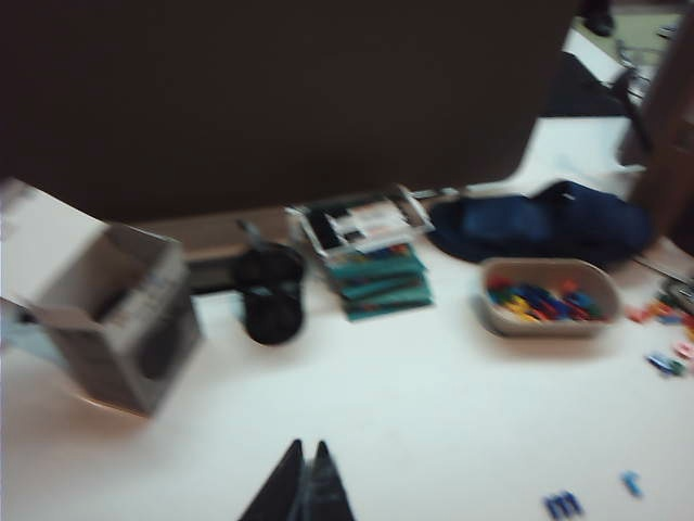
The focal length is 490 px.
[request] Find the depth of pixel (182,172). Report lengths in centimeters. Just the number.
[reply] 67.9
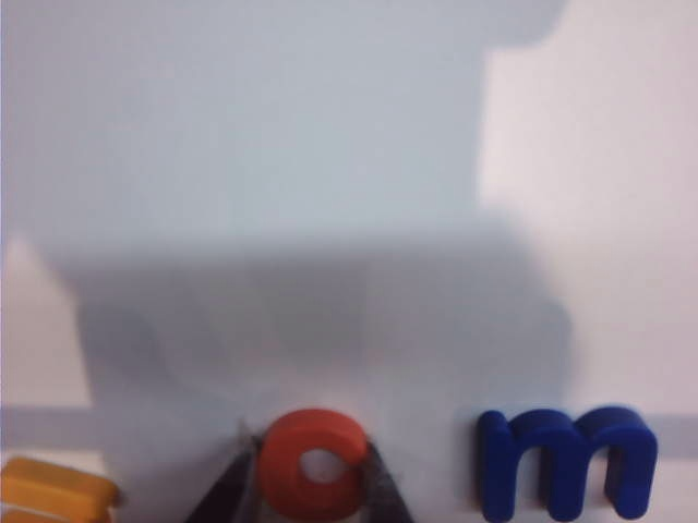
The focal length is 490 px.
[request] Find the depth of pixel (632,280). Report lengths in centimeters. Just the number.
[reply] 9.0
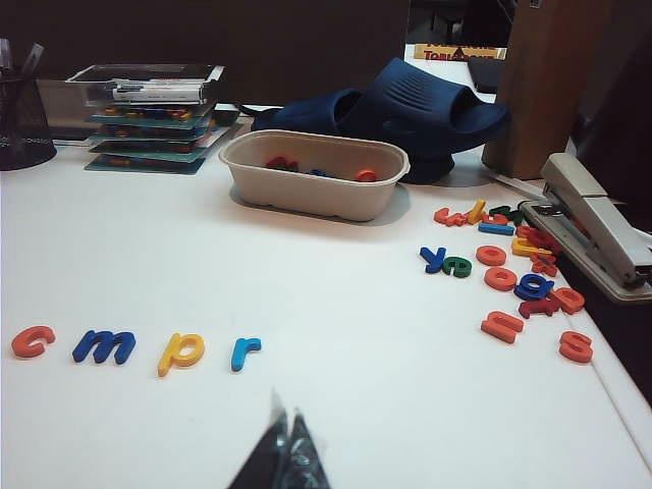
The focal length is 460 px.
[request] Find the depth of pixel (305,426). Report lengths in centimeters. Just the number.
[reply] 25.5
